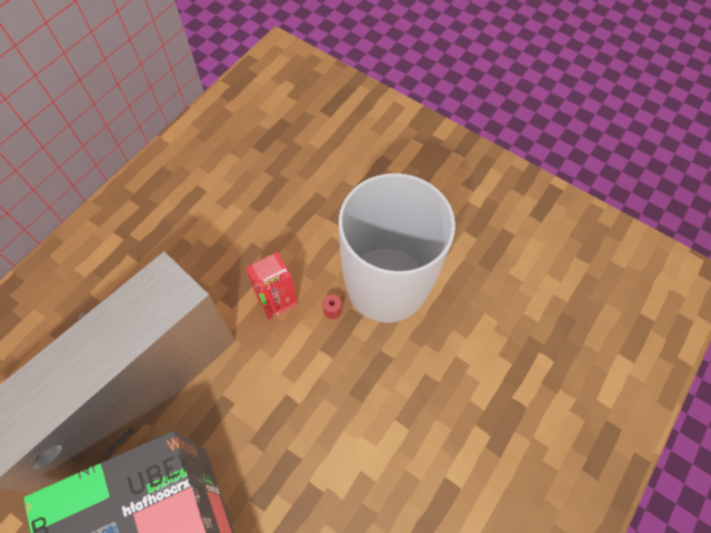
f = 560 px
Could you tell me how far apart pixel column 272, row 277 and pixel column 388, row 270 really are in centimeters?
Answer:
14.9 cm
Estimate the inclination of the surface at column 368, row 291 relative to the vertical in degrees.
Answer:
2°
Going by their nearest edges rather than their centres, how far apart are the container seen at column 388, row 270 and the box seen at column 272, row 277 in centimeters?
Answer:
5.2 cm
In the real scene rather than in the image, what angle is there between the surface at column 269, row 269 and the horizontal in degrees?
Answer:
0°
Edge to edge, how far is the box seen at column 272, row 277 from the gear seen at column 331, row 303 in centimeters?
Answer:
2.9 cm
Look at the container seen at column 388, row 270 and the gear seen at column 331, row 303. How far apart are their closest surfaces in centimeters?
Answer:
1.0 cm
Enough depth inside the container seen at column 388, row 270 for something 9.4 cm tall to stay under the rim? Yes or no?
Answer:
yes
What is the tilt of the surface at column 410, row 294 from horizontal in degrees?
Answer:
88°
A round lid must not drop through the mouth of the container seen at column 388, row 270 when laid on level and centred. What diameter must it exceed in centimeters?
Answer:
10.1 cm
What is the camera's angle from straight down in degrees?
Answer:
26°
